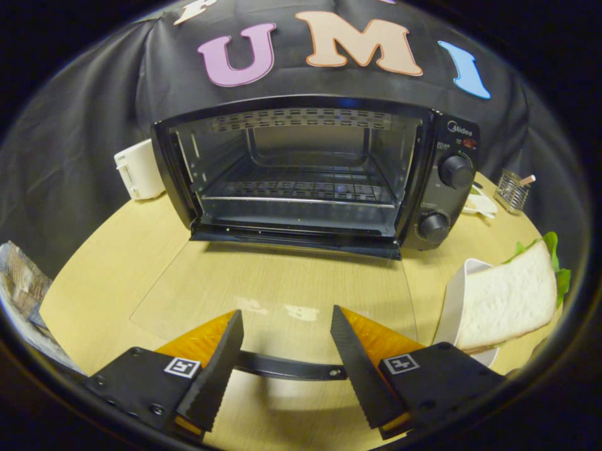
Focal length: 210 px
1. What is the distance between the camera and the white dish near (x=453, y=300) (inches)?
approx. 6.4 in
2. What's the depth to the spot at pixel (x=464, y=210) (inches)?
approx. 12.5 in
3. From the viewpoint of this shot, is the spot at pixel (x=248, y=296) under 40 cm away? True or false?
true
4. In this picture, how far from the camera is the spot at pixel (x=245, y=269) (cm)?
approx. 23.0 cm
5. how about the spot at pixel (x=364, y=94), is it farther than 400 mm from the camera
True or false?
true
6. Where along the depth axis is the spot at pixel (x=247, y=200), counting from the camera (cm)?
approx. 23.6 cm
